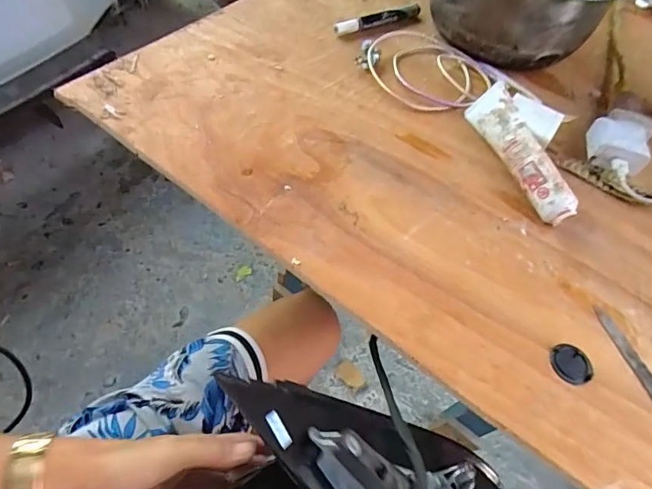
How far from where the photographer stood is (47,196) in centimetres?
126.1

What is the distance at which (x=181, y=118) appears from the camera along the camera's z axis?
442 mm

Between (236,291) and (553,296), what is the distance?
884 mm

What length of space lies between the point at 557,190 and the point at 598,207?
0.215 ft

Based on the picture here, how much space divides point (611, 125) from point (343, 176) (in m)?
0.292

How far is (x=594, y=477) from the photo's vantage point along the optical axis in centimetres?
30.1

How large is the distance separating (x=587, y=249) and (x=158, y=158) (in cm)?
41.1

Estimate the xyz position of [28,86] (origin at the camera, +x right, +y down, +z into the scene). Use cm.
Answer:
(-73.4, -39.1, 106.4)

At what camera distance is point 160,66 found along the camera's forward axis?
485mm

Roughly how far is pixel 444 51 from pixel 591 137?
20.3 centimetres

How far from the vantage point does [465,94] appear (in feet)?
1.659

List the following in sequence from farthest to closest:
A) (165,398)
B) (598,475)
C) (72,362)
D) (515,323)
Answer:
(72,362)
(165,398)
(515,323)
(598,475)

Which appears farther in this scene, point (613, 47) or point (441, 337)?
point (613, 47)

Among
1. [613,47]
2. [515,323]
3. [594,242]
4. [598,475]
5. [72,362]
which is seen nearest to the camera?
[598,475]

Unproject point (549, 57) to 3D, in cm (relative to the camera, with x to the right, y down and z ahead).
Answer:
(27.0, -22.6, 52.8)

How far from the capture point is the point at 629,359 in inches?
13.88

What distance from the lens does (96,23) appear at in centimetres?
117.5

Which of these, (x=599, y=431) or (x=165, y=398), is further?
(x=165, y=398)

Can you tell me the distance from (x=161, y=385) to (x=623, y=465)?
41.6cm

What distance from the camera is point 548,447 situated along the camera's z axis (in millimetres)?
309

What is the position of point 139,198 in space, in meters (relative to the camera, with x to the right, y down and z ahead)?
(-0.544, -0.135, 1.269)

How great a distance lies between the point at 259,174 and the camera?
41.8 cm

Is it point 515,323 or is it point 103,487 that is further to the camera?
point 515,323
